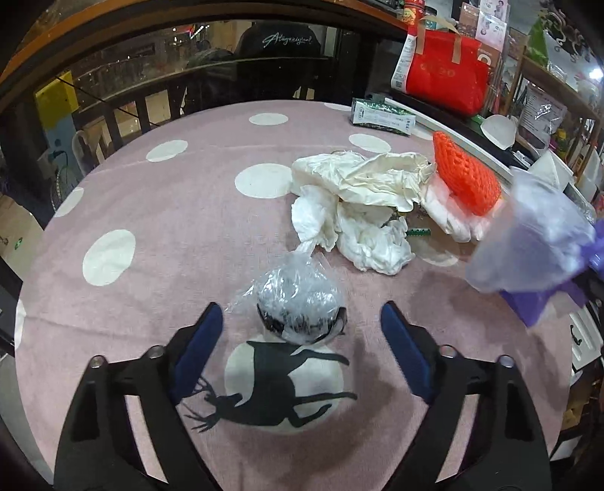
Operator: Depth ordering question: point (196, 283) in front of point (409, 400) relative to the camera? Write 1 for yes and 0 for no.
Robot: 0
Operator: What's the z-distance of point (320, 300) from the camera?
Robot: 10.8 cm
Operator: Not the pixel distance, the real one: how far is point (260, 128) from point (138, 226)?
Robot: 24.7 cm
Operator: Depth ordering question: point (406, 244) in front of point (260, 128) relative to the camera? Write 1 for yes and 0 for no.
Robot: 1
Operator: Determine whether point (138, 226) is positioned farther from the camera than point (310, 305). Write 1 for yes and 0 for no.
Robot: 1
